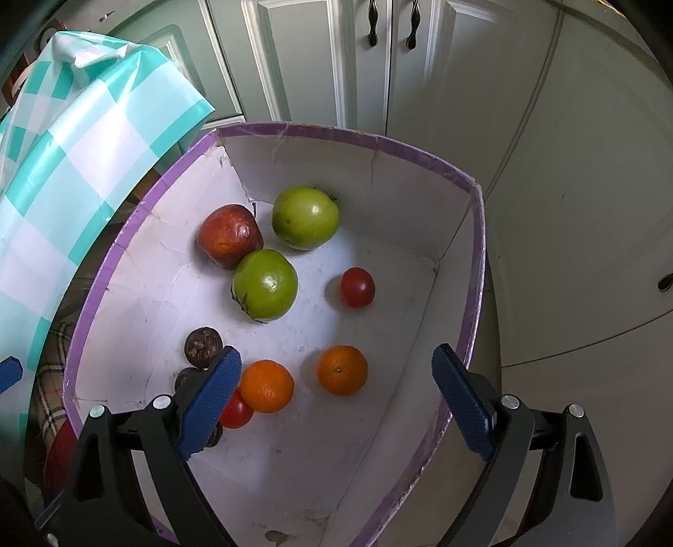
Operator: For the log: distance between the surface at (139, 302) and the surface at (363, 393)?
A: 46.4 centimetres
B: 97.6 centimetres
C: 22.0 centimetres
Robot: C
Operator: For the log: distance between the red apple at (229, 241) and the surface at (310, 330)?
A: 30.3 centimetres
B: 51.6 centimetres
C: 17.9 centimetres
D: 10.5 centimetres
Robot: D
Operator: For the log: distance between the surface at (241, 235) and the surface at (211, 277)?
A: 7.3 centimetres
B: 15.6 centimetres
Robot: A
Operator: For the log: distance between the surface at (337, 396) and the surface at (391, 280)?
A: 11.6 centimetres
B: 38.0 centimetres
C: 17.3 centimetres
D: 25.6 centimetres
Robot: A
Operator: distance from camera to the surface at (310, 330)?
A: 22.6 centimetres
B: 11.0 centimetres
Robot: A
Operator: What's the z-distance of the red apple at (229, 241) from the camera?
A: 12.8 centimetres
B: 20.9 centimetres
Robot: B
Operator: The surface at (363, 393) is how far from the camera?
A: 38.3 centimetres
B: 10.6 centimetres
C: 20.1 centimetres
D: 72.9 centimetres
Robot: C
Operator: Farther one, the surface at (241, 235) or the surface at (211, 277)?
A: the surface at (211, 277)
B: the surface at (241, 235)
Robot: A
